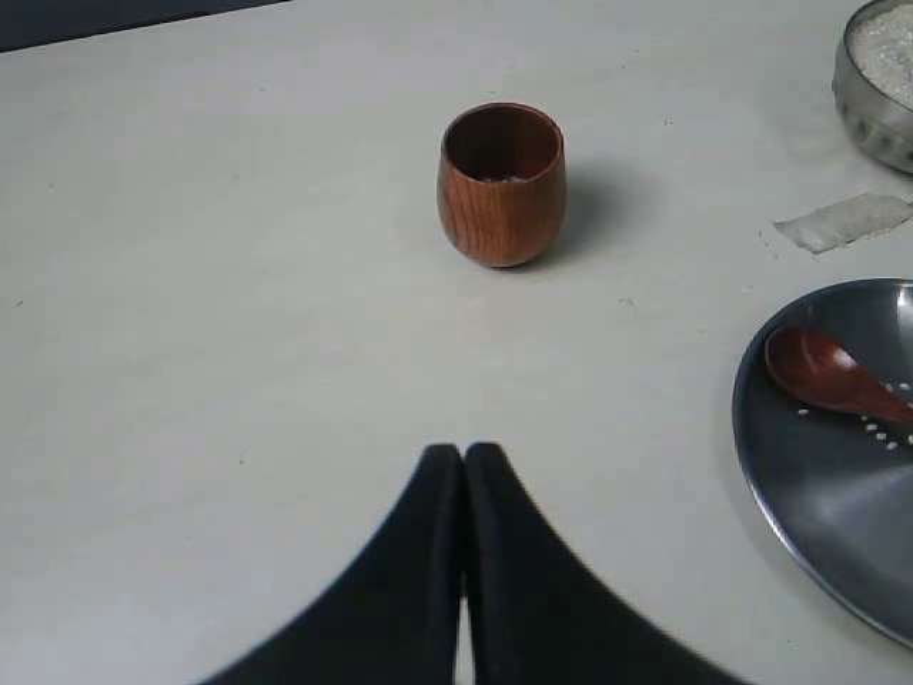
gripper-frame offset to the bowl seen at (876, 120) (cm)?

right: 26 / up: 3 / forward: 35

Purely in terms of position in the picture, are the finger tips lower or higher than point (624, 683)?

higher

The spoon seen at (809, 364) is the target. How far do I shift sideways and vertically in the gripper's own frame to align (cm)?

right: 18 / down: 8

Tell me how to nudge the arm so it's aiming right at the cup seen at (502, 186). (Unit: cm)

right: 2 / up: 1

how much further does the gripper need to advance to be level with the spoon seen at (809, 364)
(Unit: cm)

23

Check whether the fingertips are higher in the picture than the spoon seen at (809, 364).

no

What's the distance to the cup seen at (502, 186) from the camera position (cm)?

36

